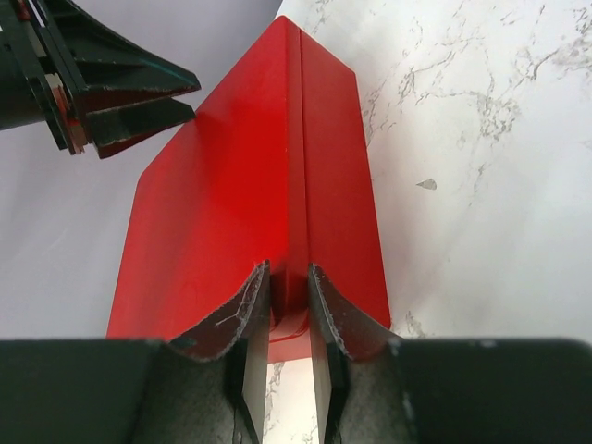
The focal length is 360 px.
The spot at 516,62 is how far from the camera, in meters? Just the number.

0.170

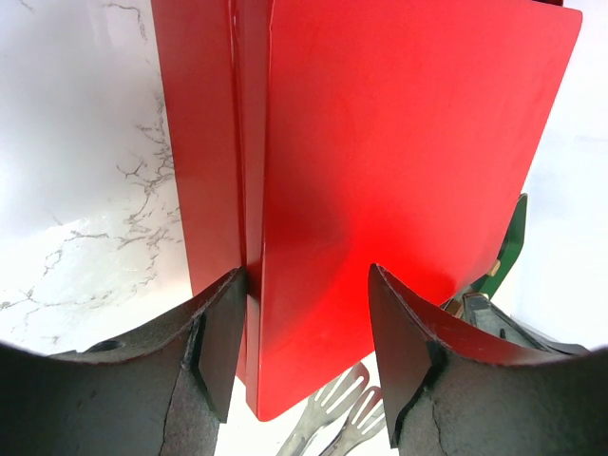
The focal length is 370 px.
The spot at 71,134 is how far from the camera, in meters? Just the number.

0.138

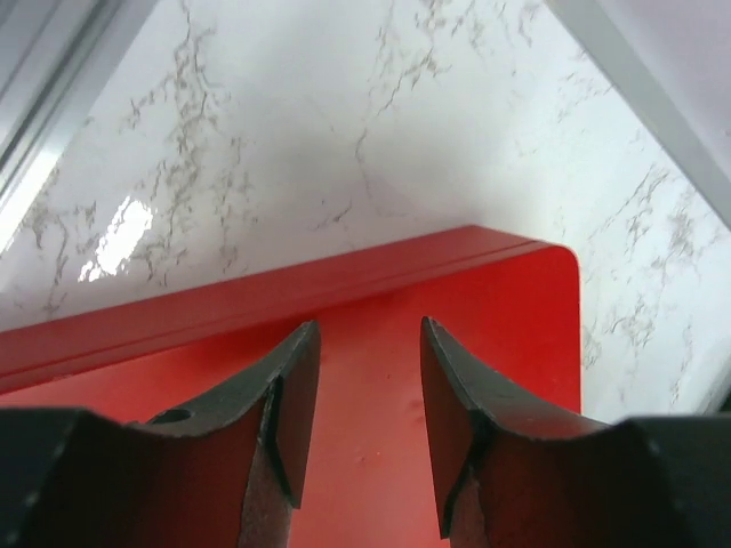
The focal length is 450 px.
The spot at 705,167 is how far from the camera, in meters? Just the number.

0.293

